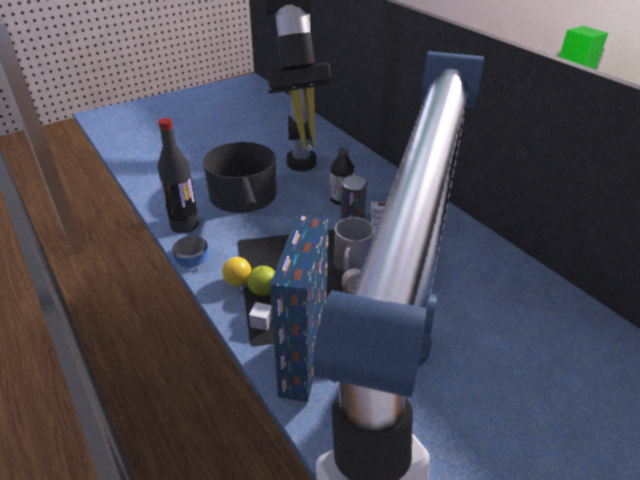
* **the bottle at 176,182 distance from lens:** 1.259 m
* **camera-to-box at 299,305 distance:** 0.802 m
* **depth of point 346,242:** 1.182 m
